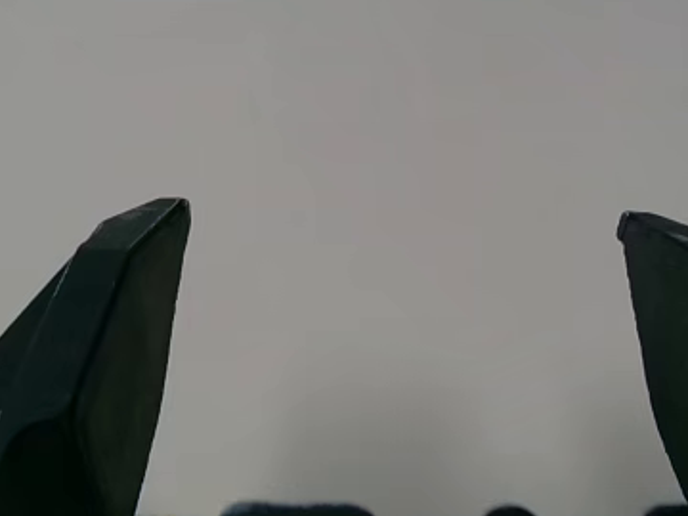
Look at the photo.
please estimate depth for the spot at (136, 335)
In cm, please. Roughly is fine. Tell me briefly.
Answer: The spot at (136, 335) sits 10 cm from the camera.
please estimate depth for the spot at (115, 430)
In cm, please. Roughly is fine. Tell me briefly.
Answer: The spot at (115, 430) sits 9 cm from the camera.
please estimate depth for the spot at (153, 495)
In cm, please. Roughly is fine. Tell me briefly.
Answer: The spot at (153, 495) sits 19 cm from the camera.
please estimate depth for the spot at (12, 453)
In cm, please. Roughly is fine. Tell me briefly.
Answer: The spot at (12, 453) sits 7 cm from the camera.
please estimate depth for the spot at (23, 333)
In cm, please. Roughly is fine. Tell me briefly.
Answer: The spot at (23, 333) sits 8 cm from the camera.
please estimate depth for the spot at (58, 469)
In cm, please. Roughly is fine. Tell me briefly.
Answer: The spot at (58, 469) sits 8 cm from the camera.
